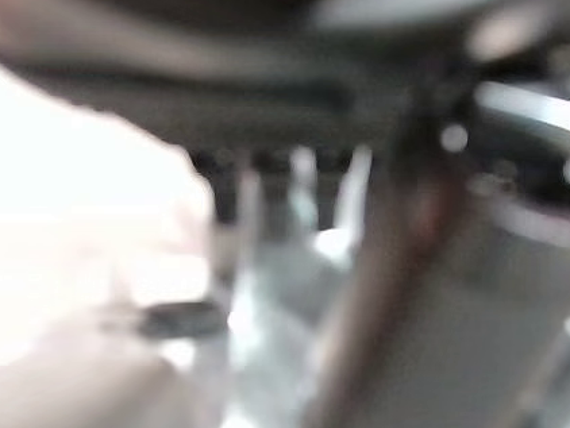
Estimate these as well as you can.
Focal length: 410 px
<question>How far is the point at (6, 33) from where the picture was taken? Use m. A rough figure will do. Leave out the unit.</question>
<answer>0.06</answer>
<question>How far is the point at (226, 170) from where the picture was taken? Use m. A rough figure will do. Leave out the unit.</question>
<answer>0.12</answer>
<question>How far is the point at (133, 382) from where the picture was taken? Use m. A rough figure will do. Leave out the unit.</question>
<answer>0.19</answer>
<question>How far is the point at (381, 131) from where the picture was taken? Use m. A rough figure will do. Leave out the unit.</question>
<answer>0.06</answer>
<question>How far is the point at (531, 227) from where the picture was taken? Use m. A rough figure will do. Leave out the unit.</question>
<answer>0.04</answer>
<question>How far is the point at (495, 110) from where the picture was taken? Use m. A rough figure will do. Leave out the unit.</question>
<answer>0.05</answer>
